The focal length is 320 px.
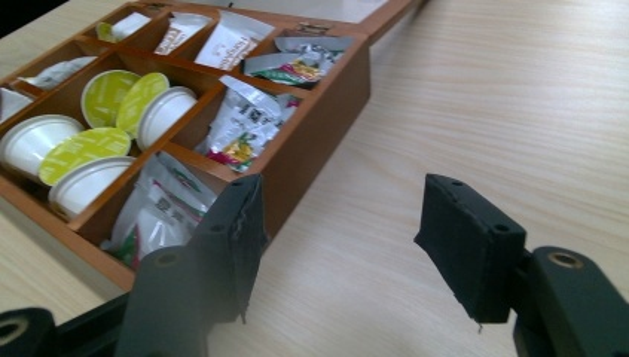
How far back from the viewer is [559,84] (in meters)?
0.226

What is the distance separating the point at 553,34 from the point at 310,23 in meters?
0.199

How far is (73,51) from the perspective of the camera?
288 mm

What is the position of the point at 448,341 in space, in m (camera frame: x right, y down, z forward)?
(0.060, 0.073, 0.144)

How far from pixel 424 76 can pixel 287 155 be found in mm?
147

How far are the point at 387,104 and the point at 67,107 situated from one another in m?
0.240

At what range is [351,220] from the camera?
189 millimetres

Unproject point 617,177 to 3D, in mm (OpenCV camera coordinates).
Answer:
(169, 0, 178)

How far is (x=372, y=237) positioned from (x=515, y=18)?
0.248 meters

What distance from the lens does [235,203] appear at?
0.268 feet

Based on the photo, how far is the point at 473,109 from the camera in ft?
0.739

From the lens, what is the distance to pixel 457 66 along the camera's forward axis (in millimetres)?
255

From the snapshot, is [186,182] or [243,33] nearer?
[186,182]

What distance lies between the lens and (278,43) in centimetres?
22.9

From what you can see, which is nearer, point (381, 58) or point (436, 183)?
point (436, 183)

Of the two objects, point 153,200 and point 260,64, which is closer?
point 153,200

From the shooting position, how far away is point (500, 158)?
0.649 feet

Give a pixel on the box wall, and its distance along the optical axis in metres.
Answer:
(320, 140), 0.198 metres
